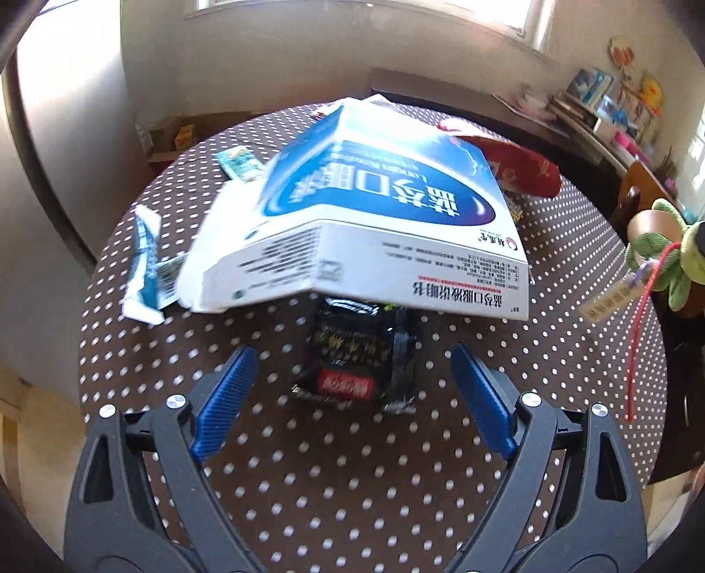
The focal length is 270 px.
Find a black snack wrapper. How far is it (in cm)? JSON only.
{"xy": [357, 357], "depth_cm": 11.7}
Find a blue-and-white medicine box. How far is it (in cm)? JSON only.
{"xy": [366, 212], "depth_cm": 9.8}
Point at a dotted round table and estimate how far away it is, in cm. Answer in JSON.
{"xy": [353, 494], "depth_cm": 8.6}
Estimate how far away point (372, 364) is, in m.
0.12
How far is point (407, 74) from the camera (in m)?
0.84
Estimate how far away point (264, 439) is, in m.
0.10
